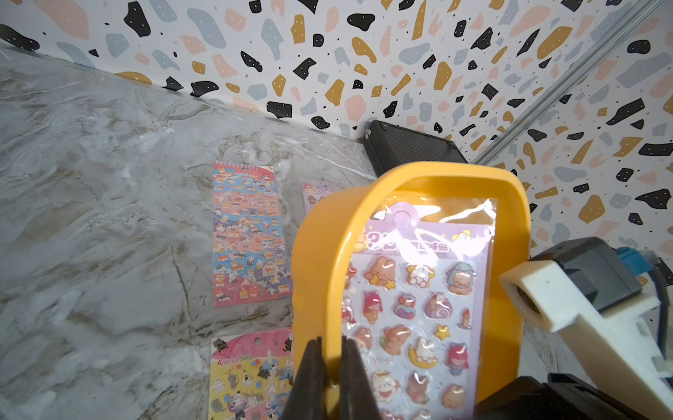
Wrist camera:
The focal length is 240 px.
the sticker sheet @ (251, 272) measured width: 9.2 centimetres
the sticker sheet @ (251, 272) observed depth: 29.9 centimetres
